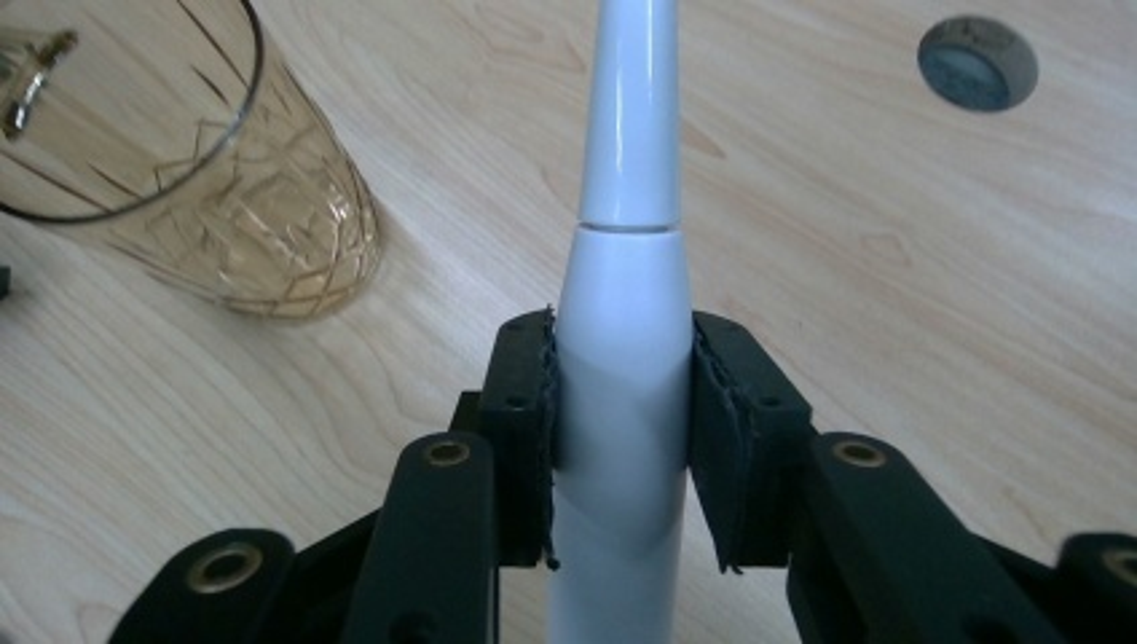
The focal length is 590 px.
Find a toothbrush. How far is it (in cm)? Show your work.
Position in the image: (626, 296)
Endpoints: (559, 320), (690, 324)
Apparent size = √((690 - 559)² + (324 - 320)²) = 131 px
Actual size ≈ 2.0 cm
Depth = focal length · actual size / apparent size = 590 · 2.0 / 131 = 9.0 cm
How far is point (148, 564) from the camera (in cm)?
20.3
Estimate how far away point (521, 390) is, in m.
0.078
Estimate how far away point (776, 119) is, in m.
0.244
